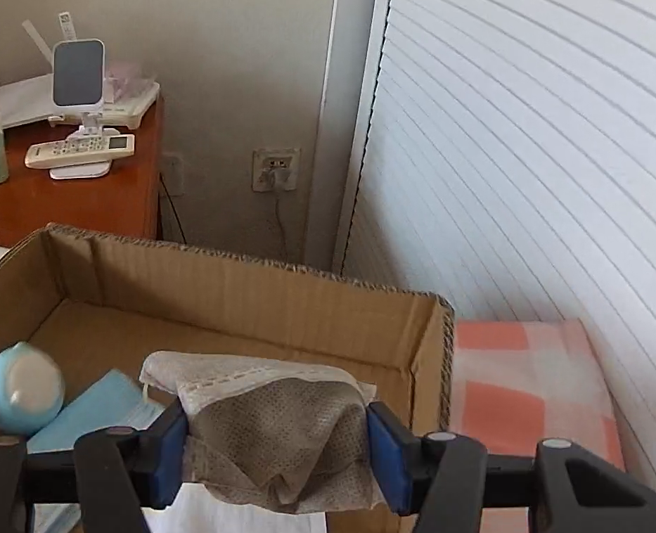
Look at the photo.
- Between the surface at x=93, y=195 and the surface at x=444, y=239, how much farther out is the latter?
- About 0.088 m.
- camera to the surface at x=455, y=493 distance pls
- About 0.073 m.
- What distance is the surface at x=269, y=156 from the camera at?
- About 0.938 m.
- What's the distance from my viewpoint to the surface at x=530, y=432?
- About 0.303 m.
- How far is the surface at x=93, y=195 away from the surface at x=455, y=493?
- About 0.561 m.
